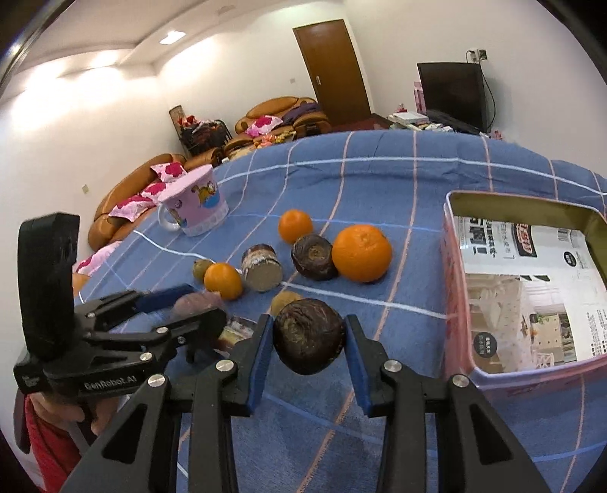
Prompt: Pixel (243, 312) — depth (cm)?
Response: 19.6 centimetres.

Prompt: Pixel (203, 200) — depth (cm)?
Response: 31.2 centimetres.

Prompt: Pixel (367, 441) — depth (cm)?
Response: 9.8 centimetres.

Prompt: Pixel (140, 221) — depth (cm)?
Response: 164.2 centimetres.

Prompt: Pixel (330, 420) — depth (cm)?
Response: 11.3 centimetres.

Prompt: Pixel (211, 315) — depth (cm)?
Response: 14.4 centimetres.

